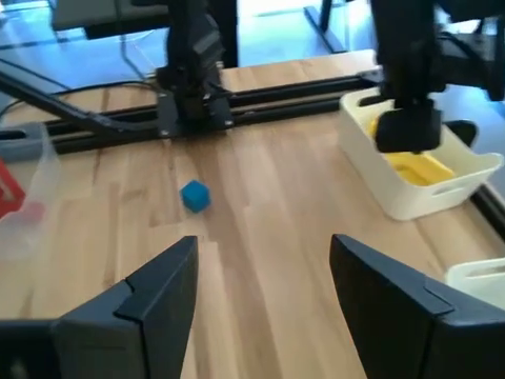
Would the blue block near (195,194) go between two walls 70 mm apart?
yes
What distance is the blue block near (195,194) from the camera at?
474 mm
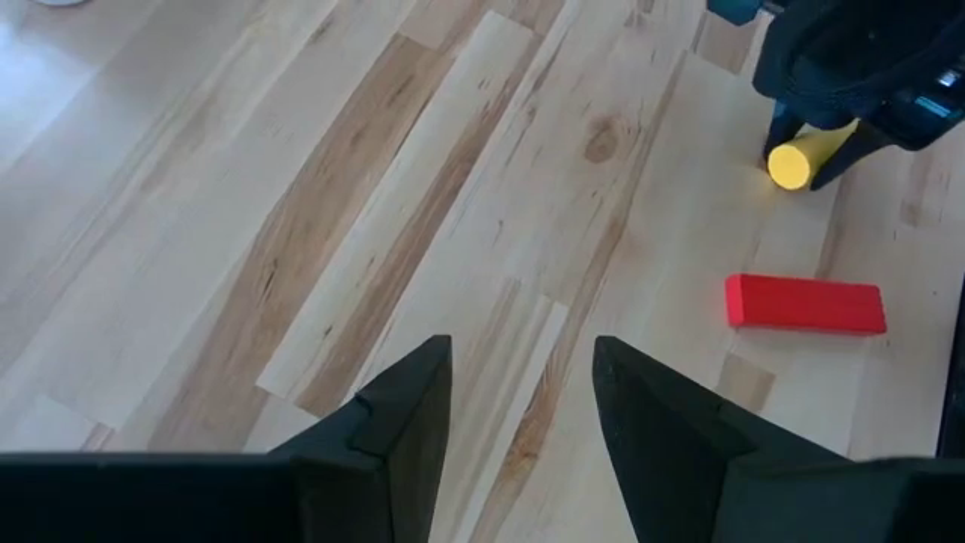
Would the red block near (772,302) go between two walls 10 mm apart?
no
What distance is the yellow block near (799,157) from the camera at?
291 mm
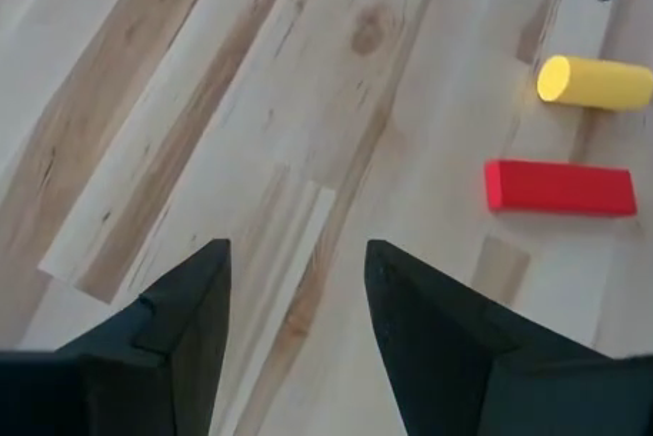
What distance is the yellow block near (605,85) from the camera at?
290 mm
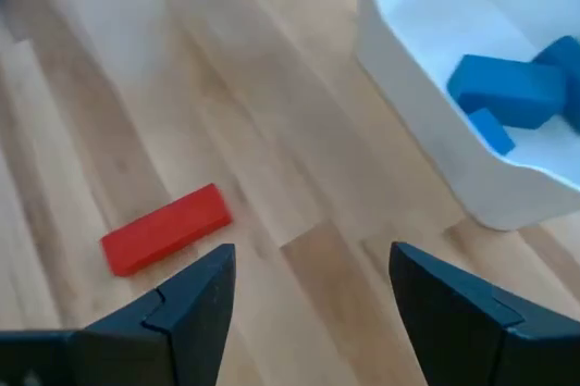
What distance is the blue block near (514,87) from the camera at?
221 mm
